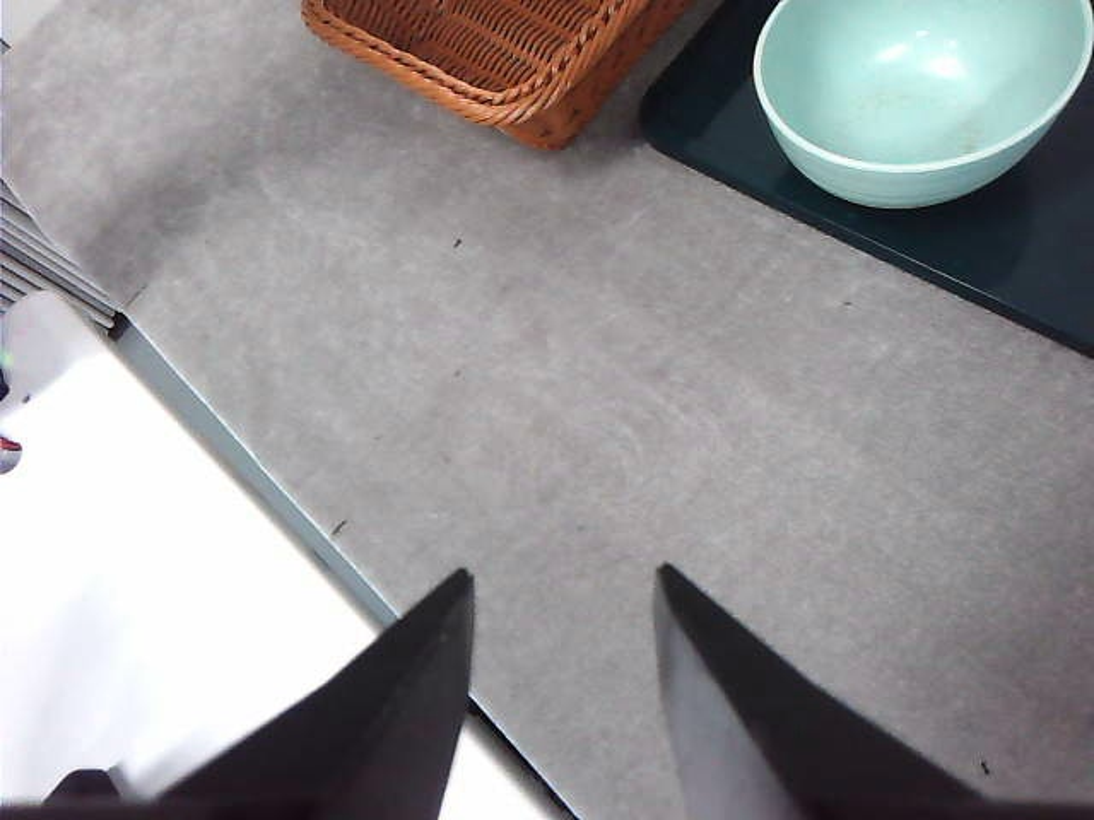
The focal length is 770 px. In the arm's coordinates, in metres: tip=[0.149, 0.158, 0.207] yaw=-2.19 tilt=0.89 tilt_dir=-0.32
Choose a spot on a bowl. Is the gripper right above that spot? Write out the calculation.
Bowl: at (923, 94)
Where the gripper would land: (735, 710)
Offset right in the picture ~ 0.107 m
Offset up in the picture ~ 0.251 m
Picture right, in the arm's axes = (cos(yaw), sin(yaw)) = (cos(-2.19), sin(-2.19)) = (-0.580, -0.814)
Picture up, in the arm's axes = (-sin(yaw), cos(yaw)) = (0.814, -0.580)
Move = offset right * picture right + offset up * picture up = 0.107 * (-0.580, -0.814) + 0.251 * (0.814, -0.580) = (0.142, -0.233) m
Goal = tip + move = (0.149, 0.158) + (0.142, -0.233) = (0.291, -0.075) m
Distance to move = sqrt(0.142**2 + (-0.233)**2) = 0.273 m
Lined up (within 0.02 m)? 0.273 >= 0.02, so no
